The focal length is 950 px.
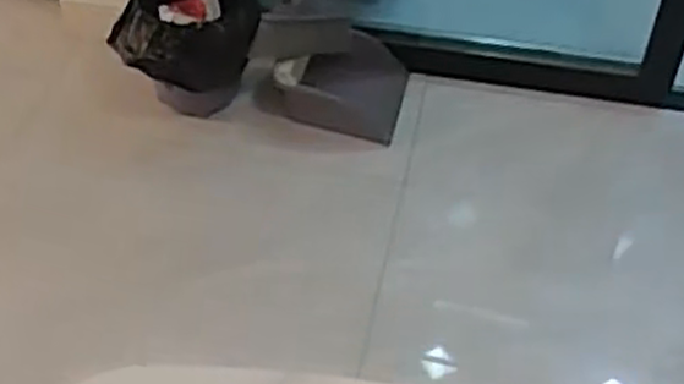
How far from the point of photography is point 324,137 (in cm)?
194.0

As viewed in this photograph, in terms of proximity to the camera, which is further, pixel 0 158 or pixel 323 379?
pixel 0 158

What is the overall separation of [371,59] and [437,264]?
537 mm

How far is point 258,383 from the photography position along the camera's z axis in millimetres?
586

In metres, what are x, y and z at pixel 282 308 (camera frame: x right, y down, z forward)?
(-0.113, 0.215, 1.764)

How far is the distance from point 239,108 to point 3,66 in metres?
0.64

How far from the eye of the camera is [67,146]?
2157 mm

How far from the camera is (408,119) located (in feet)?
6.61

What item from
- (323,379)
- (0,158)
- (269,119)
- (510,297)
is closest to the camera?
(323,379)

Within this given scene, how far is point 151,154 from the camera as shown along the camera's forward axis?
203.1cm

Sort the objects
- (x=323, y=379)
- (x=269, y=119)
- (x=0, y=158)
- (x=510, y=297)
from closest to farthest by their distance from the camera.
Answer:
(x=323, y=379), (x=510, y=297), (x=269, y=119), (x=0, y=158)

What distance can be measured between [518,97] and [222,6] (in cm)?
66.4

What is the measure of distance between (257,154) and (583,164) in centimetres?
65.5

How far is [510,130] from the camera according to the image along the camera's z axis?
2.06 m

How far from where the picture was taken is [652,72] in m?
2.05

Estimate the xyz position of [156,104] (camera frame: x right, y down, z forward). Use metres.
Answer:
(-0.394, -0.186, 1.979)

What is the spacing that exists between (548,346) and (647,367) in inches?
6.02

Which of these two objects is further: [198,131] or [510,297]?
[198,131]

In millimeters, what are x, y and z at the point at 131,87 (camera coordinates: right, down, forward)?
(-455, -227, 2013)

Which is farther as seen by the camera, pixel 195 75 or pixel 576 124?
pixel 576 124

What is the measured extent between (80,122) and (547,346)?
112.1 centimetres

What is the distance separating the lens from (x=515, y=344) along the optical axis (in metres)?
1.69

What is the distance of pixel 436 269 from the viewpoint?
70.30 inches
